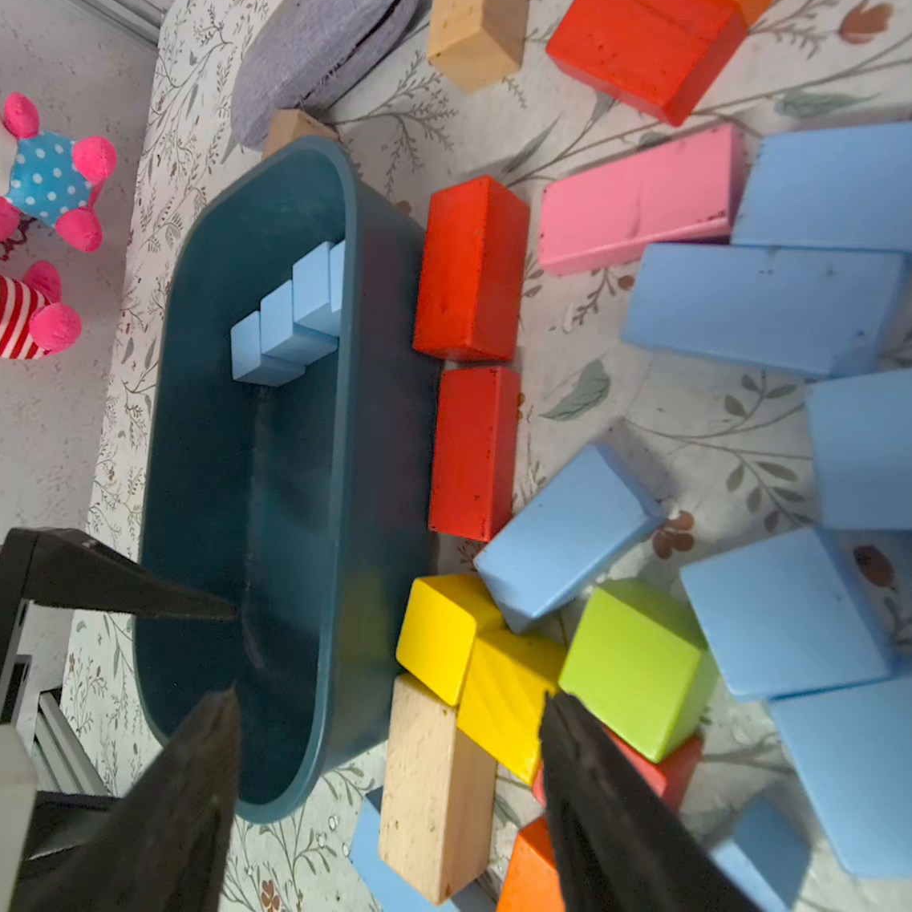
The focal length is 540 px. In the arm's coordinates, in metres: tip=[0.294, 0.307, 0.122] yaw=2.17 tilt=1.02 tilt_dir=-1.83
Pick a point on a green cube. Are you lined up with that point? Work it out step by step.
Green cube: at (639, 673)
Where the gripper would land if it went straight down: (602, 670)
Error right in the picture ≈ 0.010 m
Error up in the picture ≈ 0.000 m
Picture right, in the arm's axes = (cos(yaw), sin(yaw)) = (cos(2.17), sin(2.17)) = (-0.564, 0.826)
Picture up, in the arm's axes = (-sin(yaw), cos(yaw)) = (-0.826, -0.564)
Move = error right · picture right + error up · picture up = 0.010 · (-0.564, 0.826) + 0.000 · (-0.826, -0.564) = (-0.006, 0.008) m
New position = tip + move = (0.294, 0.307) + (-0.006, 0.008) = (0.288, 0.315) m
Length of the move = √((-0.006)² + 0.008²) = 0.010 m
Lined up (within 0.02 m)? 0.010 < 0.02, so yes
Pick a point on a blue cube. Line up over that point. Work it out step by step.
Blue cube: at (789, 622)
Where the gripper would land if it went straight down: (602, 670)
Error right in the picture ≈ 0.044 m
Error up in the picture ≈ 0.015 m
Picture right, in the arm's axes = (cos(yaw), sin(yaw)) = (cos(2.17), sin(2.17)) = (-0.564, 0.826)
Picture up, in the arm's axes = (-sin(yaw), cos(yaw)) = (-0.826, -0.564)
Move = error right · picture right + error up · picture up = 0.044 · (-0.564, 0.826) + 0.015 · (-0.826, -0.564) = (-0.037, 0.028) m
New position = tip + move = (0.294, 0.307) + (-0.037, 0.028) = (0.257, 0.335) m
Length of the move = √((-0.037)² + 0.028²) = 0.046 m
Lined up to begin with (within 0.02 m)? 0.046 ≥ 0.02, so no
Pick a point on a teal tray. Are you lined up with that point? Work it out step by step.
Teal tray: at (286, 488)
Where the gripper would land if it went straight down: (602, 670)
Error right in the picture ≈ -0.191 m
Error up in the picture ≈ 0.064 m
Picture right, in the arm's axes = (cos(yaw), sin(yaw)) = (cos(2.17), sin(2.17)) = (-0.564, 0.826)
Picture up, in the arm's axes = (-sin(yaw), cos(yaw)) = (-0.826, -0.564)
Move = error right · picture right + error up · picture up = -0.191 · (-0.564, 0.826) + 0.064 · (-0.826, -0.564) = (0.055, -0.194) m
New position = tip + move = (0.294, 0.307) + (0.055, -0.194) = (0.349, 0.113) m
Length of the move = √(0.055² + (-0.194)²) = 0.202 m
Lined up (within 0.02 m)? 0.202 ≥ 0.02, so no
